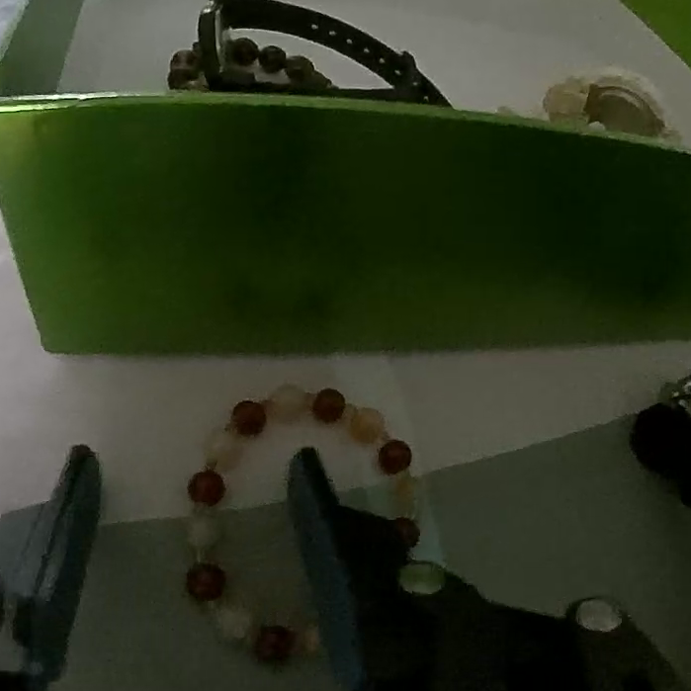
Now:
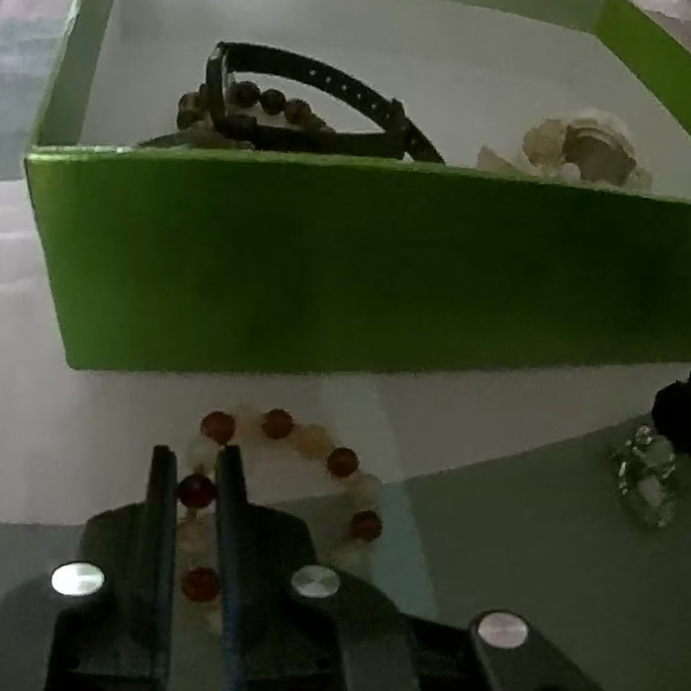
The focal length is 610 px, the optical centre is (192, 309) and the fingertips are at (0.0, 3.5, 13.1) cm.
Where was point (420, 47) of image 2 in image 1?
[430, 4]
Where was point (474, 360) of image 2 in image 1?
[497, 336]
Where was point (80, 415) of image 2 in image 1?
[57, 398]
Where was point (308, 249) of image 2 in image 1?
[310, 209]
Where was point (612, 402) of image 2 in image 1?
[644, 383]
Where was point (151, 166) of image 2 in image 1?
[114, 108]
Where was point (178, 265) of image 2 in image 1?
[156, 230]
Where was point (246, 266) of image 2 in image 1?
[236, 230]
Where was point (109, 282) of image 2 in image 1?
[77, 252]
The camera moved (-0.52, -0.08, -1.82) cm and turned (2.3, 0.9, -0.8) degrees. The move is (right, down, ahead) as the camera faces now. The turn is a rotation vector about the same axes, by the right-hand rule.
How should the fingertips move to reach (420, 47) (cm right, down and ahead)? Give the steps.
Match in image 1: (430, 4)
Lens distortion: too large to triangulate
Depth by eye ≈ 28.6 cm
Right of the camera ≈ 12.1 cm
Down from the camera ≈ -13.8 cm
From the fingertips = (right, down, depth) - fingertips = (12.1, -13.8, 28.6) - (0.0, 3.5, 13.1) = (12.1, -17.3, 15.5) cm
Between the fingers? no
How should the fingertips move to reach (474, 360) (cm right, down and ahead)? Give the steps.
Match in image 1: (497, 336)
Lens distortion: too large to triangulate
Depth by eye ≈ 16.5 cm
Right of the camera ≈ 8.3 cm
Down from the camera ≈ 1.5 cm
From the fingertips = (right, down, depth) - fingertips = (8.3, 1.5, 16.5) - (0.0, 3.5, 13.1) = (8.3, -2.0, 3.4) cm
Between the fingers? no
